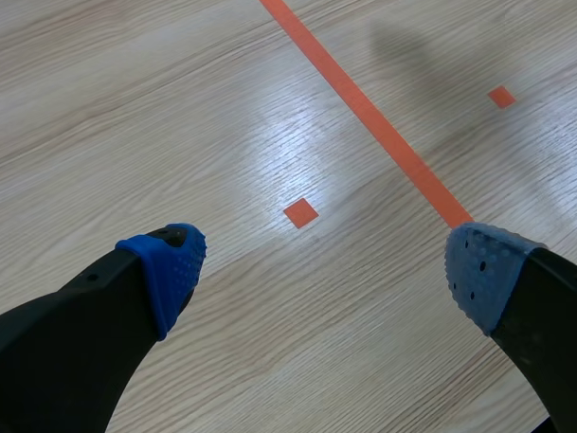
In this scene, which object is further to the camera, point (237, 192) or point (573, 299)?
point (237, 192)

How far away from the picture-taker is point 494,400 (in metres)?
0.243

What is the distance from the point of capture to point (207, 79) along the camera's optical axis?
34.2 cm

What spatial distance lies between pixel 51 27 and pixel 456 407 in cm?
47.9

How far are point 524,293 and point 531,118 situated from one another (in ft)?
0.997

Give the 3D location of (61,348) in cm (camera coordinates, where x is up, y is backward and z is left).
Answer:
(-2.5, -6.9, 4.2)

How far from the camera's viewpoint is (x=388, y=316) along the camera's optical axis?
263 millimetres

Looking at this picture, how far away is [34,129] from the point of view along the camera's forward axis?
1.068ft

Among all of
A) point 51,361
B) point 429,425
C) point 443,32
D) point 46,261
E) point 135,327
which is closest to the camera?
point 51,361

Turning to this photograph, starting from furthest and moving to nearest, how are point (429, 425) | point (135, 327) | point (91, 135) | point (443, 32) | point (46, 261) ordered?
point (443, 32)
point (91, 135)
point (46, 261)
point (429, 425)
point (135, 327)

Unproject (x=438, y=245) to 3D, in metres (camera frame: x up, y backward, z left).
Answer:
(-0.023, -0.282, -0.115)

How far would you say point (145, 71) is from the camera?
0.347 metres

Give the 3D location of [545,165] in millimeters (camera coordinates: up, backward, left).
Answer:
(43, -307, -216)

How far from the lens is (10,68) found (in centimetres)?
35.0

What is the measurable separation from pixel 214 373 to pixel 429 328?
0.504 ft

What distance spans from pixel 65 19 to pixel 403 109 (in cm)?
33.8

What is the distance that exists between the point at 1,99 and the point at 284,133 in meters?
0.256

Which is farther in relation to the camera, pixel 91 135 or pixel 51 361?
pixel 91 135

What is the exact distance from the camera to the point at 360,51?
0.352 metres

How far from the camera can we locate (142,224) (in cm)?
29.3

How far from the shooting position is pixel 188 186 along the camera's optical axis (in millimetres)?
304

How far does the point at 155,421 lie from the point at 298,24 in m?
0.359

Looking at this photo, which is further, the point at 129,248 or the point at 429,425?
the point at 429,425
